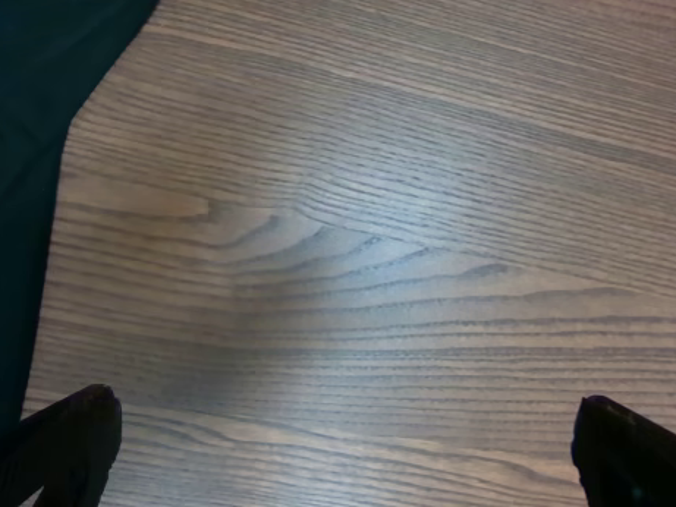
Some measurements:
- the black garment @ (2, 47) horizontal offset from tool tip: 7 in to the left
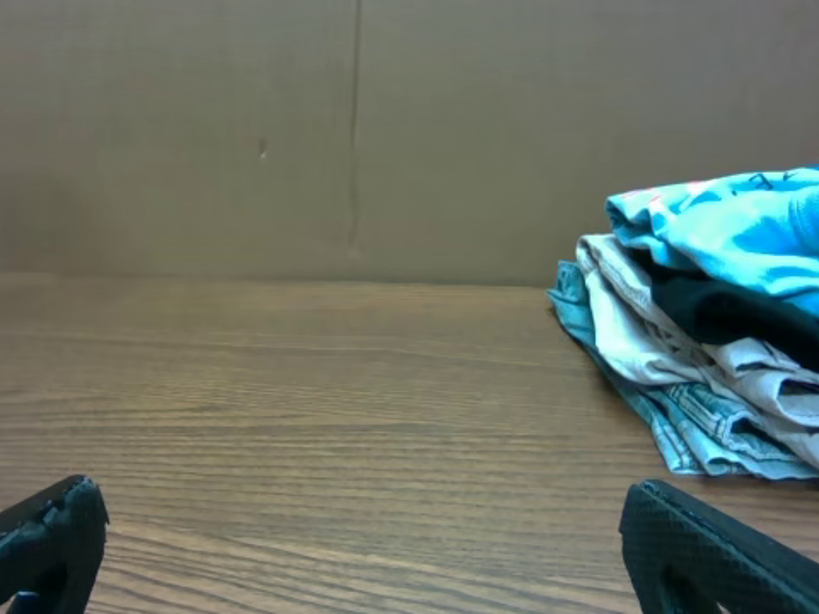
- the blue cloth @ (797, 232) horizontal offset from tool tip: 10 in to the right
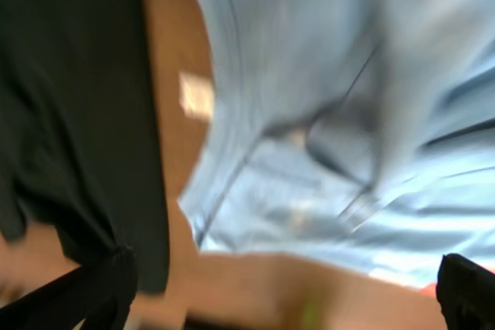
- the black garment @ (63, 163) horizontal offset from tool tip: 8 in to the left
